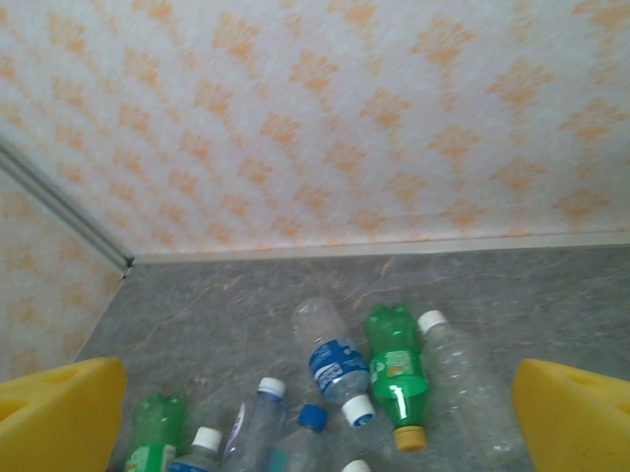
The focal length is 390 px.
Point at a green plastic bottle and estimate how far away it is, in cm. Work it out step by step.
Pixel: (399, 381)
Edges: (391, 307), (407, 450)
Span in the image = √((407 − 391)² + (450 − 307)²) = 144 px
Actual span ≈ 15.6 cm
Distance = focal length × actual span ÷ span in the image = 390 × 15.6 ÷ 144 = 42.2 cm
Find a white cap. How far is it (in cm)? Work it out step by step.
Pixel: (434, 317)
Edges: (418, 327), (442, 314)
Span in the image = √((442 − 418)² + (327 − 314)²) = 27 px
Actual span ≈ 3.2 cm
Distance = focal length × actual span ÷ span in the image = 390 × 3.2 ÷ 27 = 46.2 cm
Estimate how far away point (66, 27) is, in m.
0.462
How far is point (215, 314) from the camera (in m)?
0.637
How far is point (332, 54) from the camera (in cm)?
41.9
